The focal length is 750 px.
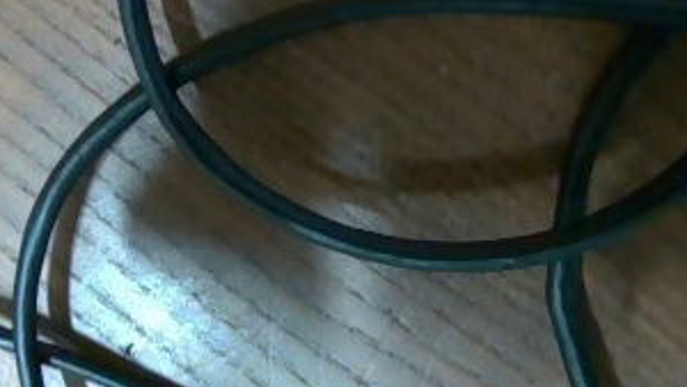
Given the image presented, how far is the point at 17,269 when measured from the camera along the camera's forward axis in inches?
5.49

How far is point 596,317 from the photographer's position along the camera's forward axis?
0.429 ft

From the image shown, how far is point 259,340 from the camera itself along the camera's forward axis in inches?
5.43

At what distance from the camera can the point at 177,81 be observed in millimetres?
125

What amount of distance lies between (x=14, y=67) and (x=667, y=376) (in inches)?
4.94

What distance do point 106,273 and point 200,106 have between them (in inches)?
1.49

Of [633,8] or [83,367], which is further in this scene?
[83,367]

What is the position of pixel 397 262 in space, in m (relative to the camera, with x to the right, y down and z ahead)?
(0.008, 0.012, 0.127)

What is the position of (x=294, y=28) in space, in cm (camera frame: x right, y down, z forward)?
(-0.8, -2.6, 12.2)

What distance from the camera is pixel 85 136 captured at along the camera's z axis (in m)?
0.130

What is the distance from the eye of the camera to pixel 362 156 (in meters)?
0.128

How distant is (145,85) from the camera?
0.122m

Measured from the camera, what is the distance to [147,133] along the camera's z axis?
13.0 centimetres

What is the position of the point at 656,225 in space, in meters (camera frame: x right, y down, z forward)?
(0.048, 0.005, 0.126)

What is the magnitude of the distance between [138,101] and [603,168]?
0.252 feet

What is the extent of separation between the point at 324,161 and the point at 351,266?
0.019m

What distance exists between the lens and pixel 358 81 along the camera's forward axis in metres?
0.125

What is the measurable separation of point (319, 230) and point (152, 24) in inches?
1.76

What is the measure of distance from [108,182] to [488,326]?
0.238 ft
